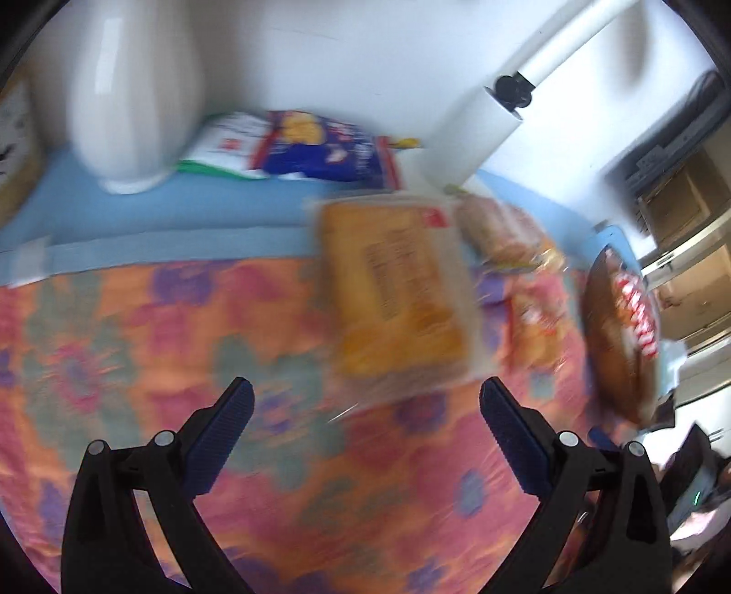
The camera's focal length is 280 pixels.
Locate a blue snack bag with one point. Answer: <320, 146>
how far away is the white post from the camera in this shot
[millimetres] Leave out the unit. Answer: 173
